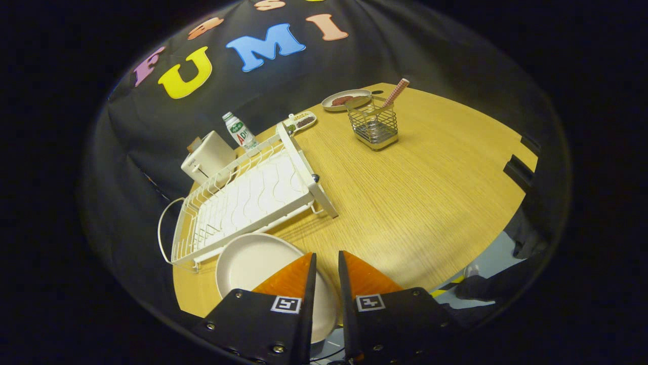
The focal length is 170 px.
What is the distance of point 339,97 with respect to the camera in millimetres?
581

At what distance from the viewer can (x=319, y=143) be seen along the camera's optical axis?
1.388 ft

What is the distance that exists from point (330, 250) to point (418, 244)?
4.76 inches

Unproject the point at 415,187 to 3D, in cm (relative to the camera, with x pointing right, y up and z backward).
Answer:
(13.6, 0.3, -23.4)

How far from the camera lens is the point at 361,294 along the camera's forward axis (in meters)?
0.077

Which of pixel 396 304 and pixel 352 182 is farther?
pixel 352 182

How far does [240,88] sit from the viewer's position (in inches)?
22.12

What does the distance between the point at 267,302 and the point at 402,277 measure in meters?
0.166

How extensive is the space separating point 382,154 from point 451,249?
0.232 meters

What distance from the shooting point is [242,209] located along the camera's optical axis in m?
0.346

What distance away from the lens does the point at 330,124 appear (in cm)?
47.4

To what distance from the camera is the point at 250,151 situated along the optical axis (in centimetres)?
35.7

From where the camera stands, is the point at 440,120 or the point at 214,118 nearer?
the point at 440,120

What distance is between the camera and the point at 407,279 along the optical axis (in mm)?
155

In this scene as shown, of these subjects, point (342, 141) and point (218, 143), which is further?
point (218, 143)

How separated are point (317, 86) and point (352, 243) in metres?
0.852

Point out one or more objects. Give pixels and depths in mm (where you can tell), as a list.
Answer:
- round cream plate [253, 266]
- spoon [397, 91]: 207 mm
- white box-shaped appliance [207, 157]: 383 mm
- wire basket [373, 126]
- wooden table [430, 192]: 216 mm
- small oblong dish [304, 120]: 534 mm

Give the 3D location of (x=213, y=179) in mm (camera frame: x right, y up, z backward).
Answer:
(-340, 34, -409)
